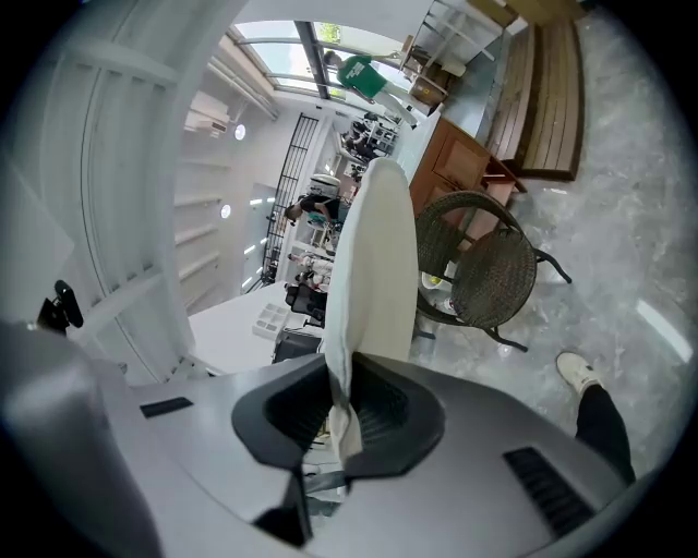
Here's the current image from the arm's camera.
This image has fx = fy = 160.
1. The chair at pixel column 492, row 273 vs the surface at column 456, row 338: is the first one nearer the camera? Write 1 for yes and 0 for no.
1
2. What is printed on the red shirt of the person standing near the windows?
The shirt is green, not red.
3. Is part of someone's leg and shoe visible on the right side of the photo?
Yes, it is.
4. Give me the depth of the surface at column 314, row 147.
551.4 cm
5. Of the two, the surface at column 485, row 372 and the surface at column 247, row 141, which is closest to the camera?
the surface at column 485, row 372
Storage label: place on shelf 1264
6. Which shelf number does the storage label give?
The label gives shelf 1264.
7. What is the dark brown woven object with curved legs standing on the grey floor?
It is a wicker-style chair.
